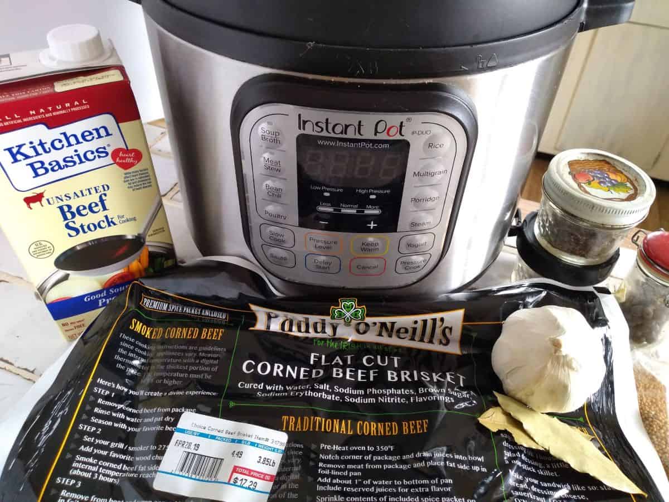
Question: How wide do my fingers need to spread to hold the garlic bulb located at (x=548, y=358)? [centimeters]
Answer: Probably around 6.7 cm.

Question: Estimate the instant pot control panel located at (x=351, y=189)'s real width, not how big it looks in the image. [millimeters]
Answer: 139 mm wide.

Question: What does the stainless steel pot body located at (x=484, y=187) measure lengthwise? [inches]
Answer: I'd put the stainless steel pot body located at (x=484, y=187) at 9.1 in.

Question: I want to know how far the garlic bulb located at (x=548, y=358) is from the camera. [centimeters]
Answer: It's roughly 45.6 cm from the lens.

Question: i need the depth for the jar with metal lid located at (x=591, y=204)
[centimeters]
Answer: Close to 50.7 cm.

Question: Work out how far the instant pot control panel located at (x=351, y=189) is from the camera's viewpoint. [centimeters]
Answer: Depth: 45.6 cm.

